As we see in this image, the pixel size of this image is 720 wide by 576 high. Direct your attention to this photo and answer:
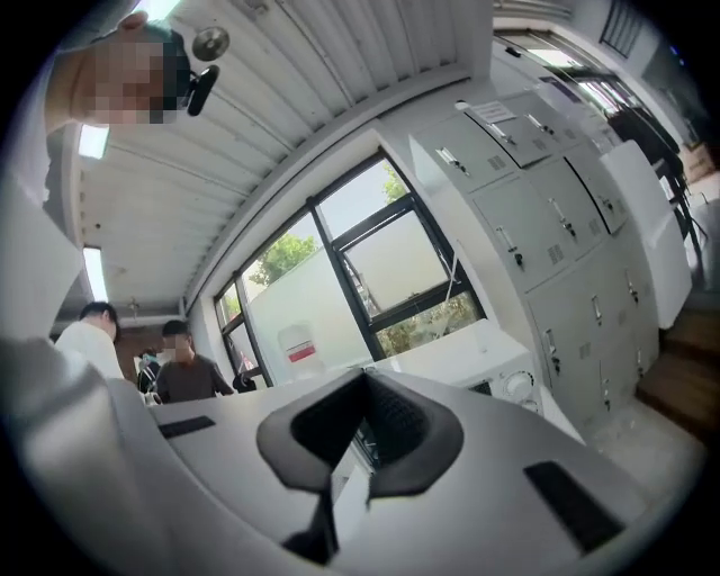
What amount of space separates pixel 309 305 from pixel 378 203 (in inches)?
50.81

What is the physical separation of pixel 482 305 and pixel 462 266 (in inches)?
13.16

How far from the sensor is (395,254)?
1573 millimetres

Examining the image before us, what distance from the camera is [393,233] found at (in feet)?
5.075

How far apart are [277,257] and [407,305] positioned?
1.713 metres

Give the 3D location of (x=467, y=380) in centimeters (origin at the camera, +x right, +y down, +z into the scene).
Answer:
(16.6, 15.1, 22.7)

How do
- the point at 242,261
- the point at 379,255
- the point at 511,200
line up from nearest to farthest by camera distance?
the point at 511,200 → the point at 379,255 → the point at 242,261

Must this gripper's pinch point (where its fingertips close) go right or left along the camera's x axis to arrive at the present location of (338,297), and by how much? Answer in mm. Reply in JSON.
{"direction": "left", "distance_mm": 251}

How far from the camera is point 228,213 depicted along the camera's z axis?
5.629 ft

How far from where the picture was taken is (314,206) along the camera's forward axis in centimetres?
172.5

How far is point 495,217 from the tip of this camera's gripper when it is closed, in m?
0.747

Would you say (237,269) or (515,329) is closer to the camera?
(515,329)

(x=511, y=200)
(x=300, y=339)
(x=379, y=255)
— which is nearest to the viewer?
(x=511, y=200)

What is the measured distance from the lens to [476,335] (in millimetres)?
364

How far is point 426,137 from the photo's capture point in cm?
63.5

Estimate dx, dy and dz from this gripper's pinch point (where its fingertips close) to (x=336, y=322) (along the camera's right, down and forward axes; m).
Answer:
(-0.265, 0.311, 1.589)

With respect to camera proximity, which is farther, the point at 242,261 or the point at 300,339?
the point at 242,261

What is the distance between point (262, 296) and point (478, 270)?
7.909ft

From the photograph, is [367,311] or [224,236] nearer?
[367,311]

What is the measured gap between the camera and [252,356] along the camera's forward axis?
88.96 inches

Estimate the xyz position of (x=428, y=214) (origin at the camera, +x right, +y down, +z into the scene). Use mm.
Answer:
(528, -594, 1287)

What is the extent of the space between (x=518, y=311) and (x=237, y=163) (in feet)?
7.892

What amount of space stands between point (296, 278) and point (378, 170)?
149.4 cm

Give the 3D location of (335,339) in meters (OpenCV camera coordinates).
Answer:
(-0.288, 0.544, 1.701)

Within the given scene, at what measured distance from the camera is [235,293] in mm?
2409

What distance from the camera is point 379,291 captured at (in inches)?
65.72

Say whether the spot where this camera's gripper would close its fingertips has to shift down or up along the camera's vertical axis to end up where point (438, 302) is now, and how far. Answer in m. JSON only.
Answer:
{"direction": "down", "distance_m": 0.069}
